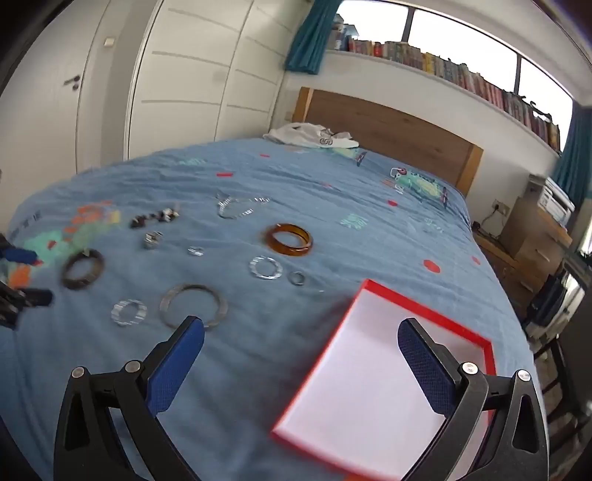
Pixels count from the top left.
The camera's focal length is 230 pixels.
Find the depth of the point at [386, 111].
140.8 centimeters
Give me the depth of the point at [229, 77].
120.3 centimeters
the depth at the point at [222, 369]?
17.2 centimeters
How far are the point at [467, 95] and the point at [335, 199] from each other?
161.9 centimeters
